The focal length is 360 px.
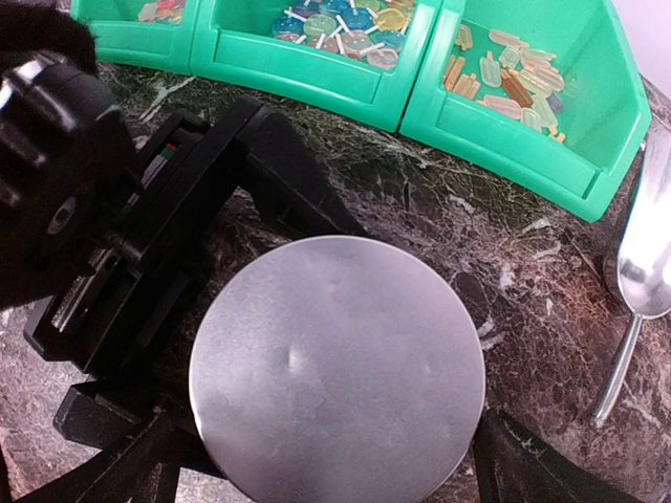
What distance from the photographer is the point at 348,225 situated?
120 mm

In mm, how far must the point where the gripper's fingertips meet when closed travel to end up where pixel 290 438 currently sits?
14

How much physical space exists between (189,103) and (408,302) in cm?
19.0

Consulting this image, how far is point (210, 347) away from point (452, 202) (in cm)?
14.8

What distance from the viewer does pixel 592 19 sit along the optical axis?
0.177m

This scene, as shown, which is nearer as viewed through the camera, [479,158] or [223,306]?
[223,306]

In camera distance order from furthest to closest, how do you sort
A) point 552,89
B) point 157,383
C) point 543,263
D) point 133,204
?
point 552,89
point 543,263
point 157,383
point 133,204

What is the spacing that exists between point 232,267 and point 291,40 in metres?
0.155

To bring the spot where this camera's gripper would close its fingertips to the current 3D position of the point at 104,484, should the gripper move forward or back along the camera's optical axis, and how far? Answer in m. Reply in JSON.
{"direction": "back", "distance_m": 0.037}

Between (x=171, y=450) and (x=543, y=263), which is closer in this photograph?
(x=171, y=450)

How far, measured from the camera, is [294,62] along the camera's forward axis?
0.537 feet

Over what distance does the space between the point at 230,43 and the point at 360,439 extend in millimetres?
189

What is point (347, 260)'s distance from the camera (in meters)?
0.100

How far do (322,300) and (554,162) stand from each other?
5.54 inches

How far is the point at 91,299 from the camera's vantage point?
0.341 feet

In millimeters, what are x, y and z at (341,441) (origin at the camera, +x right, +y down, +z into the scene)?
(4, 49, 84)

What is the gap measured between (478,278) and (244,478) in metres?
0.144

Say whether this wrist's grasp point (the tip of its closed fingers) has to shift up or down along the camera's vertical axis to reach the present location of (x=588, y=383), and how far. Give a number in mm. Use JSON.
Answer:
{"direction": "down", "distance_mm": 21}

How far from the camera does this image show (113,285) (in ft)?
0.372

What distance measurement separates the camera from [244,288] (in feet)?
0.318

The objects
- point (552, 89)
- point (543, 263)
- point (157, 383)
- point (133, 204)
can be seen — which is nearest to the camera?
point (133, 204)

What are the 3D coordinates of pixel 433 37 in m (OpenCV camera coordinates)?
(0.049, -0.098, 0.139)

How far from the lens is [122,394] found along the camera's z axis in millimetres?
104

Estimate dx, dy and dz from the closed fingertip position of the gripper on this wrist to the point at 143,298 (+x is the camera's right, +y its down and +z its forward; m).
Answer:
(-0.070, -0.034, 0.031)

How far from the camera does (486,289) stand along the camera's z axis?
0.171m

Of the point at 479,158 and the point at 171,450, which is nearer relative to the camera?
the point at 171,450

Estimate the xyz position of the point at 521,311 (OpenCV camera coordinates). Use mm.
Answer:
(102, 31, 168)
